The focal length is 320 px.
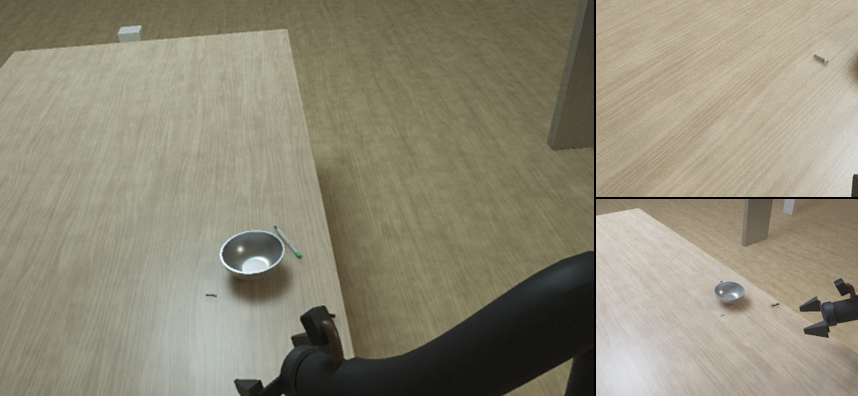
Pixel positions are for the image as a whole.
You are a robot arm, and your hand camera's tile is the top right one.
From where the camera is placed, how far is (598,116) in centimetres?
36.3

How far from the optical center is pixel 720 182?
0.887 ft

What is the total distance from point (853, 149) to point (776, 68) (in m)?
0.147

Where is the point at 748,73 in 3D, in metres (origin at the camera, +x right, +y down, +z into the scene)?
(0.026, -0.030, 0.386)

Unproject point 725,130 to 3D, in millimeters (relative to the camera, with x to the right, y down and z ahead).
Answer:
(-1, 31, 317)

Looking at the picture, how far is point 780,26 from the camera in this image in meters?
0.466

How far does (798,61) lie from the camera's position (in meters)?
0.391

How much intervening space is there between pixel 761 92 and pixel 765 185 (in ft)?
0.401

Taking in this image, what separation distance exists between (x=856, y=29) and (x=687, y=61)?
234 mm

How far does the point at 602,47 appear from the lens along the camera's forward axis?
0.492 meters

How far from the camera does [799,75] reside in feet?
1.208

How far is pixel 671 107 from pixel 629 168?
0.087m

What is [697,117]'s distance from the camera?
338 mm

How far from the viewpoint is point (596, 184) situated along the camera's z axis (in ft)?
0.947
